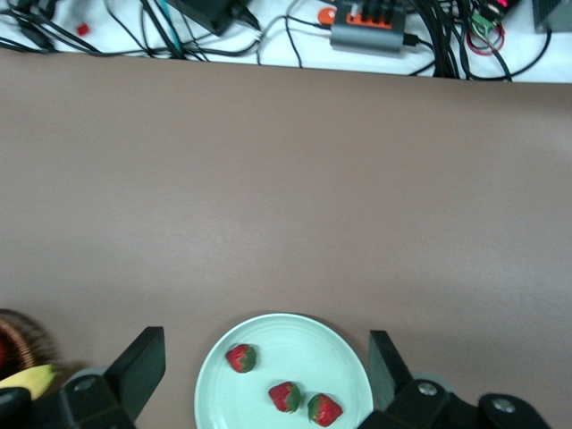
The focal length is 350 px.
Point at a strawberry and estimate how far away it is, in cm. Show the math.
Pixel: (284, 395)
Edges: (274, 403), (300, 391)
Span in pixels = sqrt((300 - 274)**2 + (403 - 391)**2) = 29 px
True span ~ 3.1 cm
Depth = focal length * true span / span in pixels = 350 * 3.1 / 29 = 37.4 cm
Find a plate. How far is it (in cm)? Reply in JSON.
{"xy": [298, 350], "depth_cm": 40.9}
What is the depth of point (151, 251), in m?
0.45
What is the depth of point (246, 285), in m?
0.43
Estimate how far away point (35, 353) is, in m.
0.44
